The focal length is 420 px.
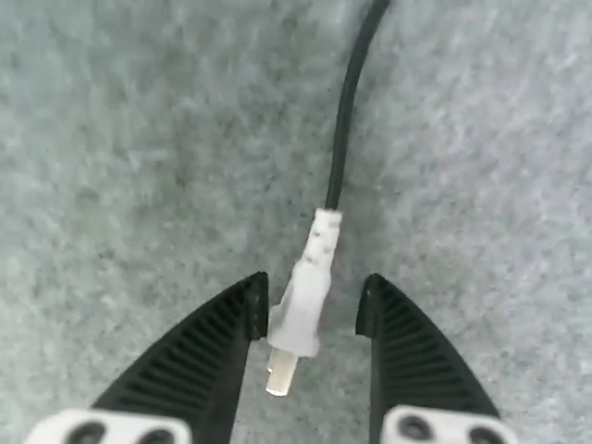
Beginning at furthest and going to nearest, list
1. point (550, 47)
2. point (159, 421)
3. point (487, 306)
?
point (487, 306) > point (550, 47) > point (159, 421)

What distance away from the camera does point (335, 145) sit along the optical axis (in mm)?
114

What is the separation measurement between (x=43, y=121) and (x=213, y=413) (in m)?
0.10

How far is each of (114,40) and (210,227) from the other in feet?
0.19

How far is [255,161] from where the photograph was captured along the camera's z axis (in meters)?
0.12

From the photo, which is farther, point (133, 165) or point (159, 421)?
point (133, 165)

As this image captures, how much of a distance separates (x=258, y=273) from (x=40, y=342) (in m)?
0.08

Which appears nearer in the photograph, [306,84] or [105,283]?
[306,84]

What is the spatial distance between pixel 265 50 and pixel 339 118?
0.03 meters

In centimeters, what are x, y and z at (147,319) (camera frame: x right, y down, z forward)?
(-5.2, 3.2, 13.6)

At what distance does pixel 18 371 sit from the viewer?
0.15m

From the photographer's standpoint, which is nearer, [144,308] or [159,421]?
[159,421]

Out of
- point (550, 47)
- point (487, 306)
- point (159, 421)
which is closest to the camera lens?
point (159, 421)

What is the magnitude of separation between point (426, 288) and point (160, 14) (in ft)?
0.35

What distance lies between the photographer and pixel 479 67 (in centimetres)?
10.7

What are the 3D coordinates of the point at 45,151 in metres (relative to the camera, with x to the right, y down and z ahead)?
(-0.076, -0.021, 0.123)

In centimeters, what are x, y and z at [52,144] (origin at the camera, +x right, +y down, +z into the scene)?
(-7.4, -2.3, 12.2)

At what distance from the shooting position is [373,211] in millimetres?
120

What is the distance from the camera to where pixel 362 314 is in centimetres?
11.7

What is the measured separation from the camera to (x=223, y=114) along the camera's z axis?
0.379 ft

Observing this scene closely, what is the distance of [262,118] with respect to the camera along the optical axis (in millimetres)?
115

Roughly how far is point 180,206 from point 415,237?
7.0cm

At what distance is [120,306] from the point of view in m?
0.14
